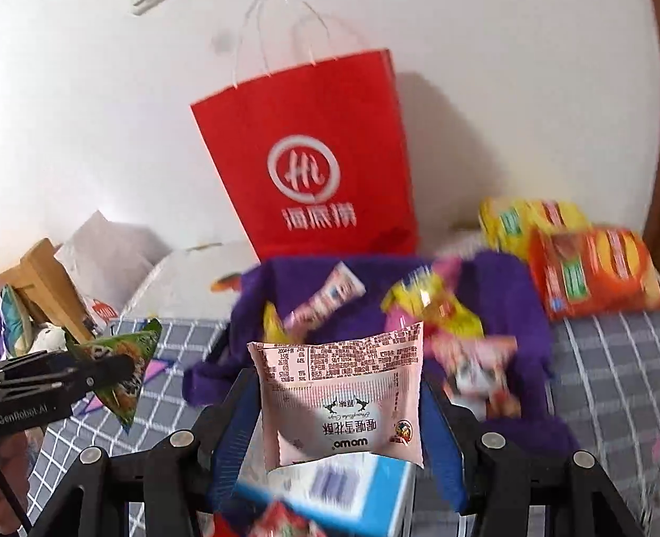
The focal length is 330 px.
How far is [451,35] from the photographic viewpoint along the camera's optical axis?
0.32m

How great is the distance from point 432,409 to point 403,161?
0.30 metres

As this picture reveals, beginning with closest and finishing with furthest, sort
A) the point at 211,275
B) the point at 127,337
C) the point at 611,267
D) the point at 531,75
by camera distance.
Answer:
the point at 127,337 < the point at 611,267 < the point at 531,75 < the point at 211,275

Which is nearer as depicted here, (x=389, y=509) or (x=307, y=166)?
(x=389, y=509)

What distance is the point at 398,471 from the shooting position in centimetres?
17.4

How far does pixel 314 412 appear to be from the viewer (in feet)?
0.34

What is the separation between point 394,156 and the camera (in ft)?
1.08

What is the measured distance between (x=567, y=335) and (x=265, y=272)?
1.237 feet

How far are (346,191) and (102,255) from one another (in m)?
0.51

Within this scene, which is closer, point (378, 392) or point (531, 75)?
point (378, 392)

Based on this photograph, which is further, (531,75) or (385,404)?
(531,75)

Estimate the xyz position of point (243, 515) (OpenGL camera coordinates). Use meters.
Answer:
(-0.074, -0.203, -0.206)

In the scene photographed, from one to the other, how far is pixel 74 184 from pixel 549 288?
3.043ft

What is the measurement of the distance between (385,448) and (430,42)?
44.8 centimetres

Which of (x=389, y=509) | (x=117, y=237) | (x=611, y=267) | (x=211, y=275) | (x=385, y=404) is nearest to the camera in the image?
(x=385, y=404)

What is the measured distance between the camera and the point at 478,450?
6.4cm

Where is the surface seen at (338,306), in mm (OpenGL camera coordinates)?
(10, -43, -367)

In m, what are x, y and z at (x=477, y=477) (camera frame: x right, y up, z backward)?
(0.034, -0.048, -0.058)

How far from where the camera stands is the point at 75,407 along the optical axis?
0.34 metres

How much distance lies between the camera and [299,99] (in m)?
0.30

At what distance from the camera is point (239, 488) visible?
189 mm

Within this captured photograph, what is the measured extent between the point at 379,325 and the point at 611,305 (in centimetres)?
27.6

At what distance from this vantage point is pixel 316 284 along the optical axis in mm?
413
